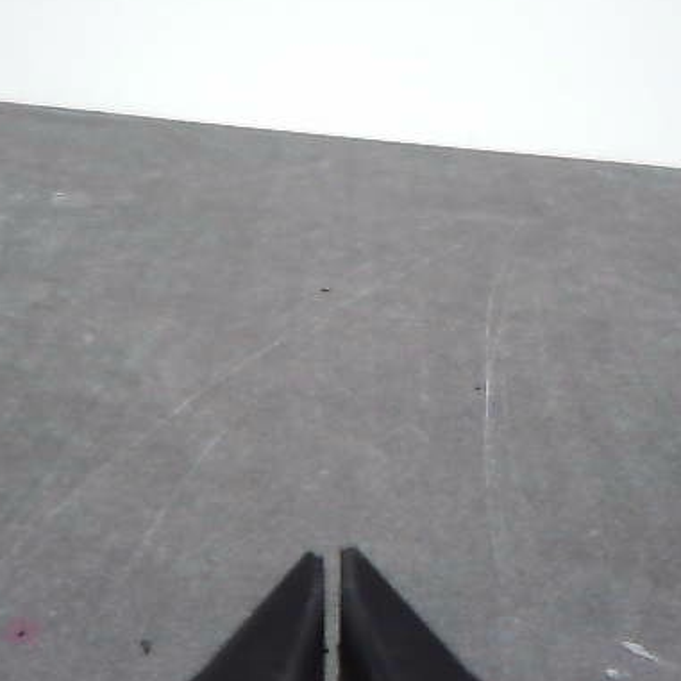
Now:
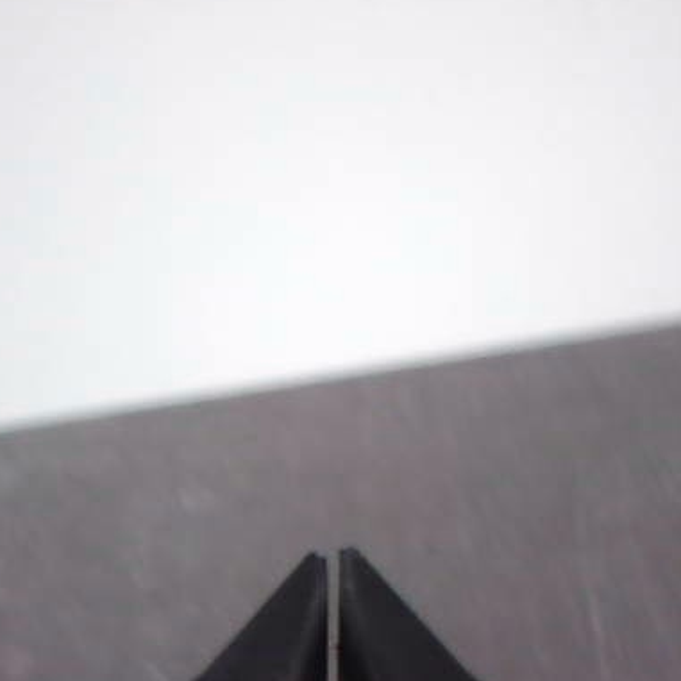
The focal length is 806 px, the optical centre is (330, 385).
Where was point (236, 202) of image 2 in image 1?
out of view
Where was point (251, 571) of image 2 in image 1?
[120, 286]
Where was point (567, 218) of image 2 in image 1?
[545, 21]
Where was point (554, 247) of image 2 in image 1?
[523, 52]
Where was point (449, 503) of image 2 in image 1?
[356, 271]
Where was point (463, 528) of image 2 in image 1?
[367, 295]
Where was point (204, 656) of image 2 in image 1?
[48, 351]
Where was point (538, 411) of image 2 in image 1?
[466, 214]
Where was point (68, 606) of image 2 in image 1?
out of view
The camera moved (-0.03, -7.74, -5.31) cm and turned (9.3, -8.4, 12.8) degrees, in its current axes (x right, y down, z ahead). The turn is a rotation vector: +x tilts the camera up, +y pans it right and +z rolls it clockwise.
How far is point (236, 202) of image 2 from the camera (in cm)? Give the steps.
Same point in image 1: out of view, so can't triangulate
Depth ≈ 69.2 cm
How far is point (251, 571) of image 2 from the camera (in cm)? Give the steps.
Same point in image 1: (120, 286)
Lens distortion: small
Without the rotation = (120, 286) rotated by (-9.3, 8.4, -12.8) degrees = (240, 452)
Shift in y = 452 − 571 = -119 px
Pixels from centre = 452 − 385 = 67 px
Depth = (focal length × move down − pixels from centre × move ahead) / shift = (806 × (-7.74) − 67 × (-5.31)) / (-119) = (-6238.44 − (-355.77)) / (-119) = -5882.67 / (-119) = 49.4 cm
